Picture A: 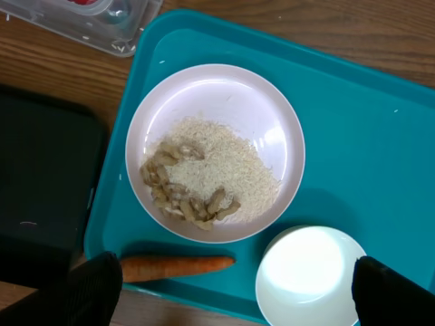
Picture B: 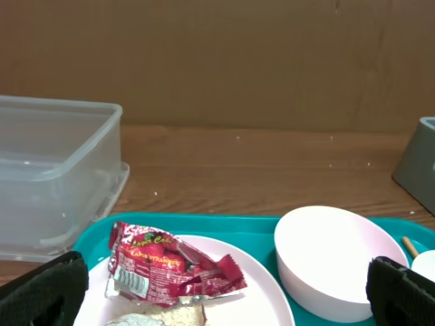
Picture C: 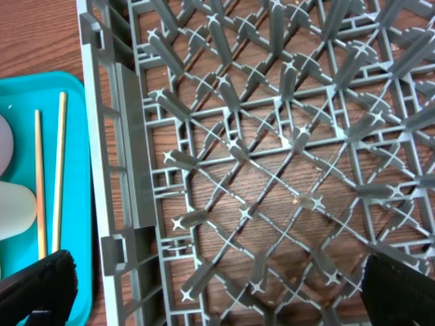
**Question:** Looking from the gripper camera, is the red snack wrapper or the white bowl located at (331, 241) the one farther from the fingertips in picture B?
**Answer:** the white bowl

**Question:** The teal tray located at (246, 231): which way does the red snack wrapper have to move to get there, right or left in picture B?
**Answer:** right

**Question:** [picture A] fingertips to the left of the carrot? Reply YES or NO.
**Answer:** NO

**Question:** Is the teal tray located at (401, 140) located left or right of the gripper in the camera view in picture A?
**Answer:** right

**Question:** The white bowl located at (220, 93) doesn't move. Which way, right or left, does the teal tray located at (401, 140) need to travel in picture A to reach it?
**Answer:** left

